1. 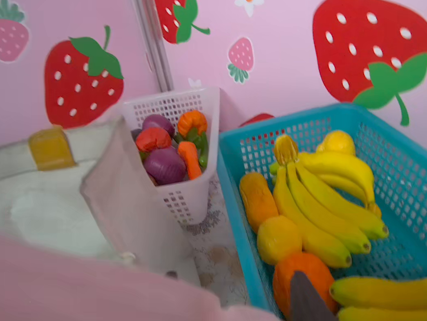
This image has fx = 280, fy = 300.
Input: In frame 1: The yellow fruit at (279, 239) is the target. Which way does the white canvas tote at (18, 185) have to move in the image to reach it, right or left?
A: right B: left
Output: A
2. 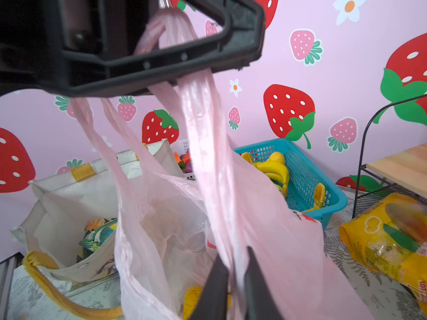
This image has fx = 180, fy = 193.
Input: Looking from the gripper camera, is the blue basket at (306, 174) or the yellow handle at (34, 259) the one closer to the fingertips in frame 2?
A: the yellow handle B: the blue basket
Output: A
